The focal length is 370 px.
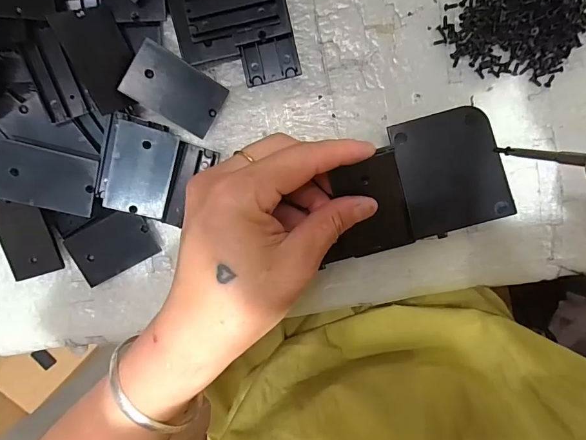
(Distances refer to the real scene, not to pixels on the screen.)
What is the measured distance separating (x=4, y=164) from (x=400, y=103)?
0.244m

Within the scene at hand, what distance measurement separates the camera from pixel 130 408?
0.178 meters

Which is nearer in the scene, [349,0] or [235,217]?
[235,217]

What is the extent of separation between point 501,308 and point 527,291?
3.462 ft

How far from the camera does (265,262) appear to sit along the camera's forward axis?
0.537 ft

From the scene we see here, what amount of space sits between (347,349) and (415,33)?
0.230 m

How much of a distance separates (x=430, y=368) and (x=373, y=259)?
74 mm

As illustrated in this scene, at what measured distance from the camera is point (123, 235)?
0.812ft

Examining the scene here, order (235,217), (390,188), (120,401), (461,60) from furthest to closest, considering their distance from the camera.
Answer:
(461,60) > (390,188) > (120,401) > (235,217)

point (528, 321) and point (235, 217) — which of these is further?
point (528, 321)

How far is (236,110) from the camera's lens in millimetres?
247

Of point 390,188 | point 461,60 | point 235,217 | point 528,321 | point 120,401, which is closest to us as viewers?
point 235,217

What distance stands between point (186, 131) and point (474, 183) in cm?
18.4

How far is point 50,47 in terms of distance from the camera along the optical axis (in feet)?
0.727

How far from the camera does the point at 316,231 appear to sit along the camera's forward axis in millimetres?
183

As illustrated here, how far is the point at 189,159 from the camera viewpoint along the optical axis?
0.245 metres

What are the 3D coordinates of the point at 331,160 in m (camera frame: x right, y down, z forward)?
(0.019, -0.028, 0.178)

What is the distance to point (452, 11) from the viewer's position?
9.31 inches

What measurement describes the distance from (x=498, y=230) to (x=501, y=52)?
112 millimetres

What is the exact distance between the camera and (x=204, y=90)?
0.240m

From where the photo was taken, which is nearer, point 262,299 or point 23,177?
point 262,299

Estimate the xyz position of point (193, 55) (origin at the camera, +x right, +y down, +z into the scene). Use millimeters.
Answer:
(-62, -102, 237)

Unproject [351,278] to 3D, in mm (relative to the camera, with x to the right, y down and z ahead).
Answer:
(40, 40, 252)
